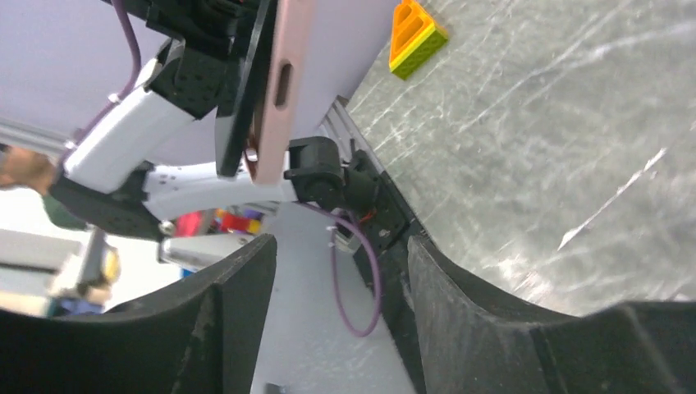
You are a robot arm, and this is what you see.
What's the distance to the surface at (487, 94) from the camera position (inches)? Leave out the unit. 17.3
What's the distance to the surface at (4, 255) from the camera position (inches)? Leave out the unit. 102.1
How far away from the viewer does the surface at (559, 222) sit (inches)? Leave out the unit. 12.9
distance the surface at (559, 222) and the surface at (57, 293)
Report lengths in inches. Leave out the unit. 125.7
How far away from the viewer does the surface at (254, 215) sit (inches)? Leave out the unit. 36.1
